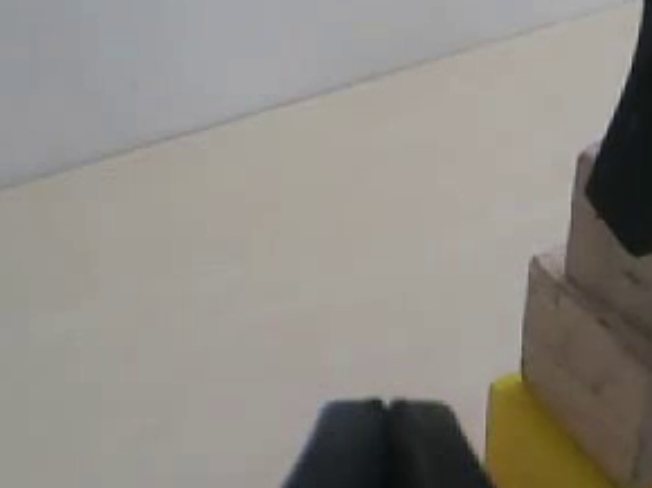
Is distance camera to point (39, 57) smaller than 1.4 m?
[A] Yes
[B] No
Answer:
A
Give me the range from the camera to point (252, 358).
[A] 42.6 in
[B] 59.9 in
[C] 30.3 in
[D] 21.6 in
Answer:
D
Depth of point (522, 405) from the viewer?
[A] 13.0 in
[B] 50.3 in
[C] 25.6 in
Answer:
A
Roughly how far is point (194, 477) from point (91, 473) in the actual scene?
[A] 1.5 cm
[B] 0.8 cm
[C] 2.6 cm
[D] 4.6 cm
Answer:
D
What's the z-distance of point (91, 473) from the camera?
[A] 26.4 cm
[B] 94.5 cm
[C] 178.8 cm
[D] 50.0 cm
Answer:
D
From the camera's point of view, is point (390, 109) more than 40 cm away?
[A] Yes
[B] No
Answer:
A
